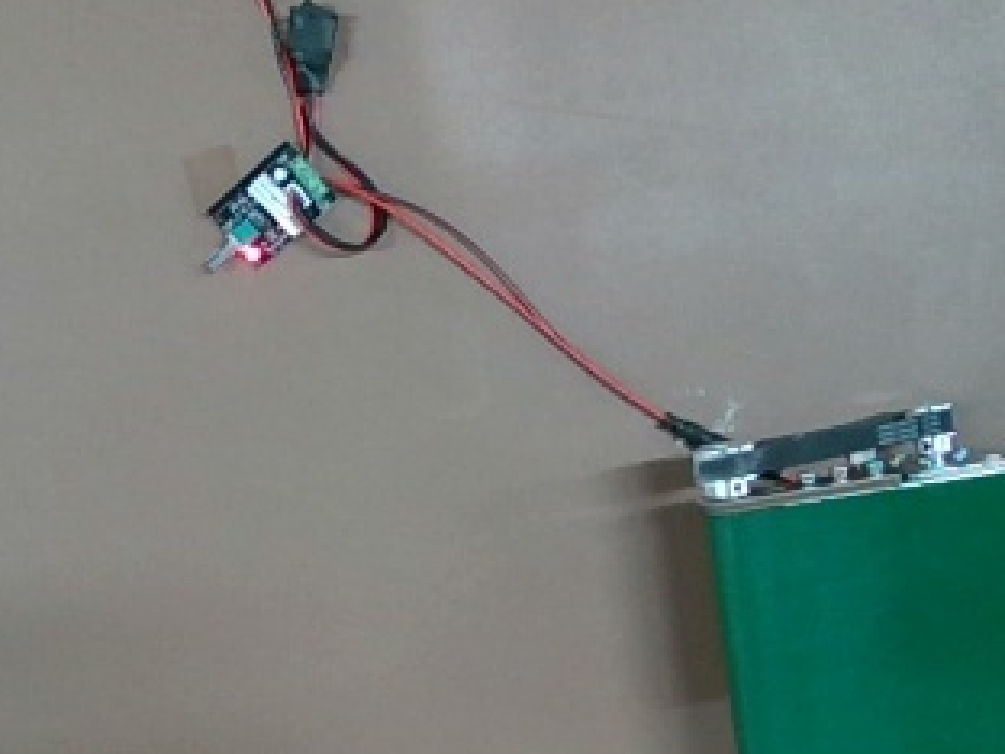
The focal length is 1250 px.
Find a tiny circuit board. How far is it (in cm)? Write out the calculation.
Pixel: (281, 191)
Edges: (206, 264), (311, 169)
Apparent size = √((311 - 206)² + (264 - 169)²) = 142 px
Physical size ≈ 6.4 cm
Distance = focal length · physical size / apparent size = 1250 · 6.4 / 142 = 56.3 cm
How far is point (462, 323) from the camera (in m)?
0.57
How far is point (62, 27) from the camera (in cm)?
56.3
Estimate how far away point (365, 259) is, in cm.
57.2
